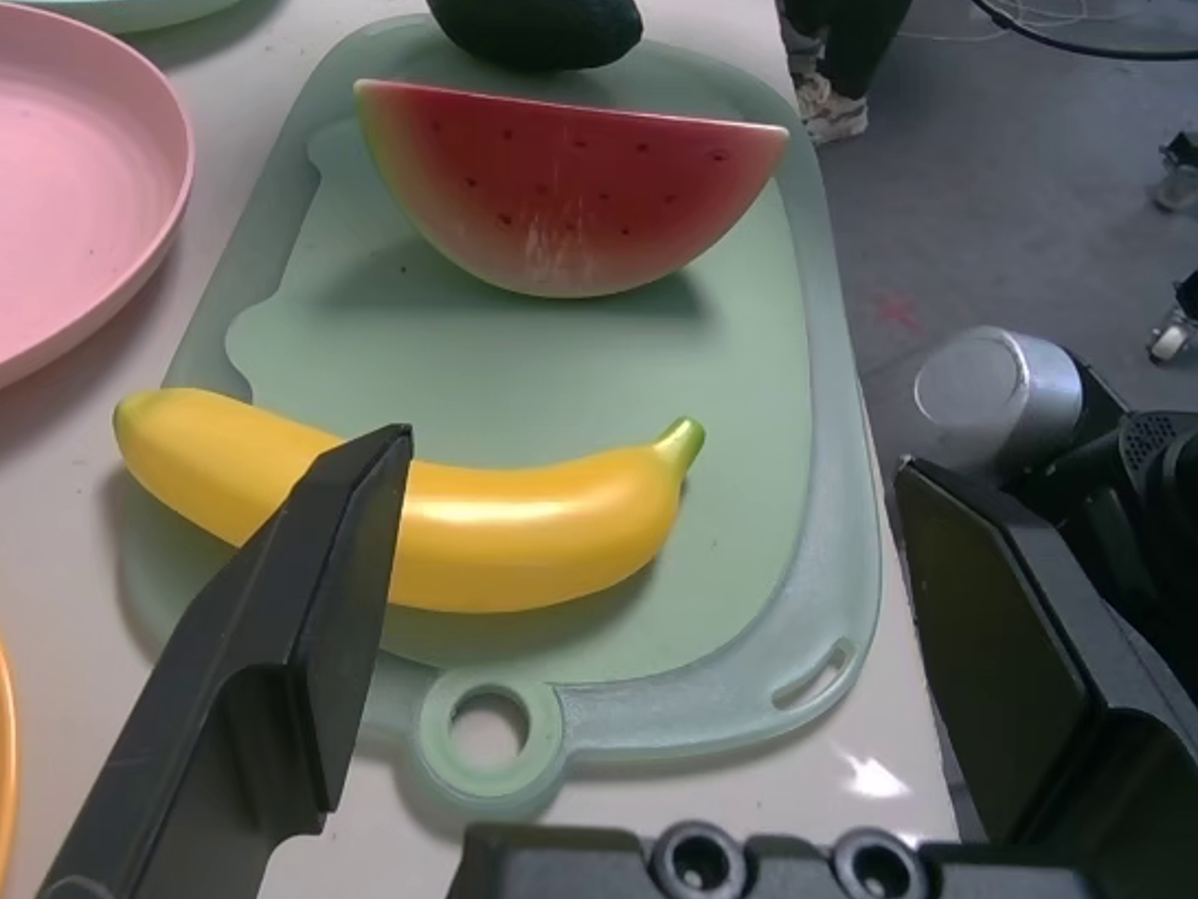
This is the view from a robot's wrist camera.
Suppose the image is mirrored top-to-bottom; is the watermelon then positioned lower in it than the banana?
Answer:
yes
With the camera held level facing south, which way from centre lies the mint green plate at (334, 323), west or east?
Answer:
east
